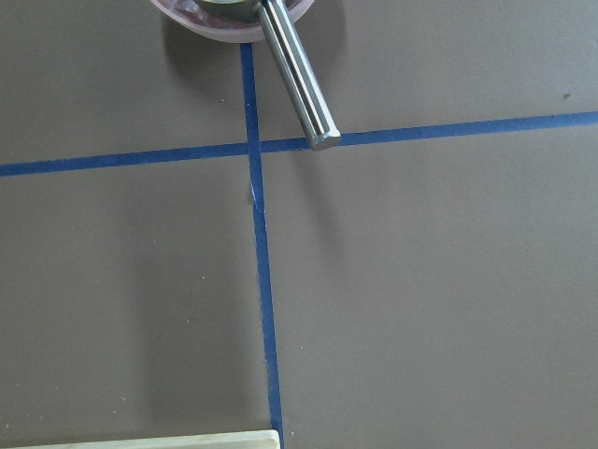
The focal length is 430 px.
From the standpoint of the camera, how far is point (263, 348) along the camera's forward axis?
1.194 feet

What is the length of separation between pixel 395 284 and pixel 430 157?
0.109m

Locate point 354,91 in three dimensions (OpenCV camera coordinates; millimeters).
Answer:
(45, -109, 359)

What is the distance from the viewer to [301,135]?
0.360 m

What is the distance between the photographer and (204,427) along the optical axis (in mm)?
366

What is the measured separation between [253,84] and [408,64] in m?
0.130

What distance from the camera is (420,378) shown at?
0.361 meters

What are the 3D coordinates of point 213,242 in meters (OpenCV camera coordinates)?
(-0.073, 0.017, 0.364)

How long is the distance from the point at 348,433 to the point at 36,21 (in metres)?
0.437

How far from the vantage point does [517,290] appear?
0.358 metres

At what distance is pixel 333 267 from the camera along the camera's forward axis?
36.1cm

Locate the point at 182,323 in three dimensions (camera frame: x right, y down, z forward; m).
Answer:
(-0.099, 0.085, 0.365)

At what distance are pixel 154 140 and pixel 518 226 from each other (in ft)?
1.021

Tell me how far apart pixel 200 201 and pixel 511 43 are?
0.289 metres

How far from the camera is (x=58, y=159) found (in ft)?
1.201

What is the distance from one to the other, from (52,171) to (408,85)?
0.308 meters

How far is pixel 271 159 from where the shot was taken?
0.361 meters

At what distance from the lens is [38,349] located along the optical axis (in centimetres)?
36.9
